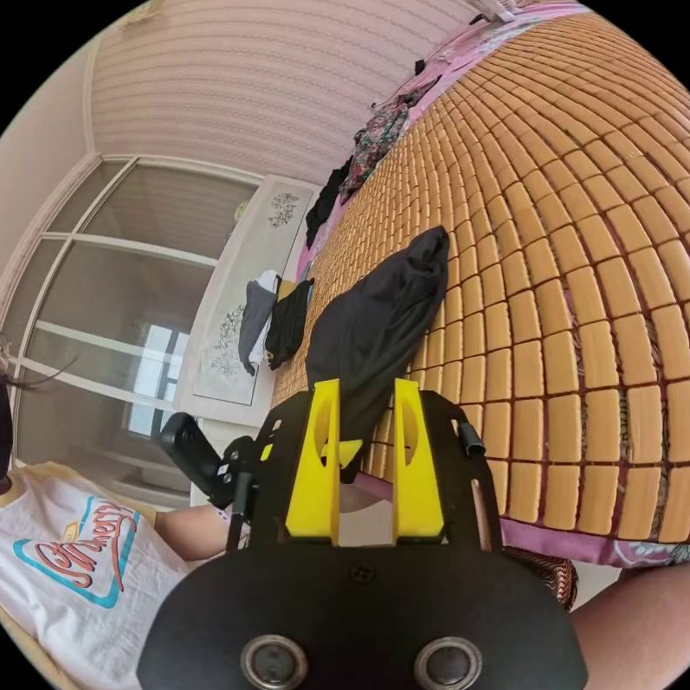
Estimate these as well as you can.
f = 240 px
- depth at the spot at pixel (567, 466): 0.083 meters.
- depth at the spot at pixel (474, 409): 0.155 meters.
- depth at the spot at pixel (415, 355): 0.242 meters.
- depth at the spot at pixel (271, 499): 0.060 meters.
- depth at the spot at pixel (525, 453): 0.109 meters.
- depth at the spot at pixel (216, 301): 1.275 meters.
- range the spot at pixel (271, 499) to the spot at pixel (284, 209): 1.854 meters.
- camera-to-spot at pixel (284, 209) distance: 1.570 meters.
